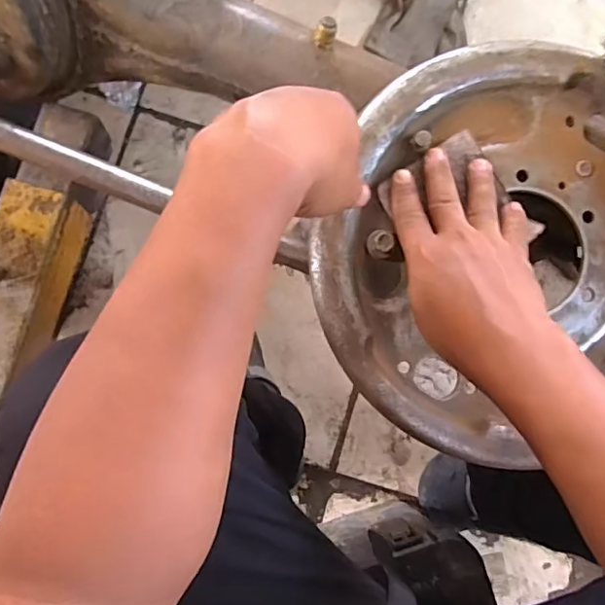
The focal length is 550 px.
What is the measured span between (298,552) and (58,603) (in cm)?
15.6

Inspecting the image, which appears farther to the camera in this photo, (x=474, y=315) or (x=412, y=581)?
(x=412, y=581)

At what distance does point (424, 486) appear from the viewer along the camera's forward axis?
0.680 m

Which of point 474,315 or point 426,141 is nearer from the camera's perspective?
point 474,315

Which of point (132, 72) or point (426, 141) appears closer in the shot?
point (426, 141)

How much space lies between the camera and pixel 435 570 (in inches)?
19.45

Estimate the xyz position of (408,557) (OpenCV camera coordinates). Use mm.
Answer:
(97, 237, 492)

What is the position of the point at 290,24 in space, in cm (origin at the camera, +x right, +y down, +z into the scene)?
(-1.0, -22.0, 45.7)

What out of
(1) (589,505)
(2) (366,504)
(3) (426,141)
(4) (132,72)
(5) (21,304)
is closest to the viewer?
(1) (589,505)

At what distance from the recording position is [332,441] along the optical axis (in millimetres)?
720

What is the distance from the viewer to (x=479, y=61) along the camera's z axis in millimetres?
408

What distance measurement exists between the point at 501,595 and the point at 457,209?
572 millimetres

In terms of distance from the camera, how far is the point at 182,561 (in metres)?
0.231

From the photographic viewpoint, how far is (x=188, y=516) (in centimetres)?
22.7

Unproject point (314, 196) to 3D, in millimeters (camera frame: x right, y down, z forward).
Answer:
(6, -51, 275)

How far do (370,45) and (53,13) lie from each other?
0.492 m

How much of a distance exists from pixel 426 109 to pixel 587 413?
0.239 metres

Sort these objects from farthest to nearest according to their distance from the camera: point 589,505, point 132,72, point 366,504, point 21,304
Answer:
point 366,504, point 21,304, point 132,72, point 589,505

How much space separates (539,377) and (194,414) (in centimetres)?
18.2

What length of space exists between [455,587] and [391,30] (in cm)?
73.3

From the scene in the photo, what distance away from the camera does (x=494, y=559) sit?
70.6cm

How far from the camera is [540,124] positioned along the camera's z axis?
418 millimetres

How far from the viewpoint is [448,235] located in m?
0.352
